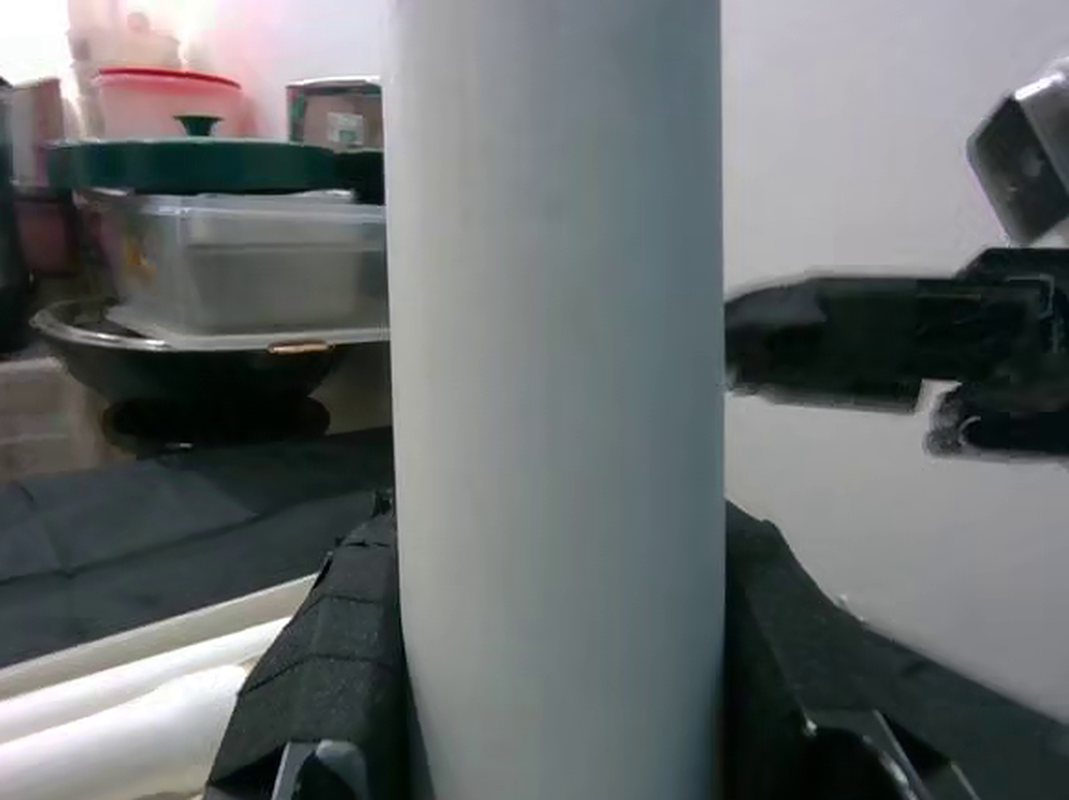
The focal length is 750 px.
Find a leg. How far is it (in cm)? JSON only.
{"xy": [554, 460], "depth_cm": 6.2}
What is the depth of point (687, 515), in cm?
6.5
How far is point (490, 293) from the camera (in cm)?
6.2
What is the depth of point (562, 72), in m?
0.06
